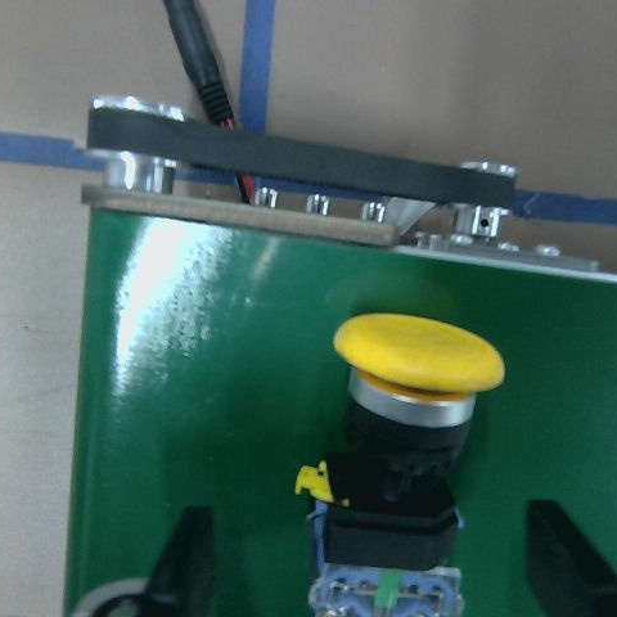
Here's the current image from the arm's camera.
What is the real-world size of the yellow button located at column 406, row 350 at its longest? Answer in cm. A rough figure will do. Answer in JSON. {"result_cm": 4}
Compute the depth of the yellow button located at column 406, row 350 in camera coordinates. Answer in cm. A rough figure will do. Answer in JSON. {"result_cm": 14}
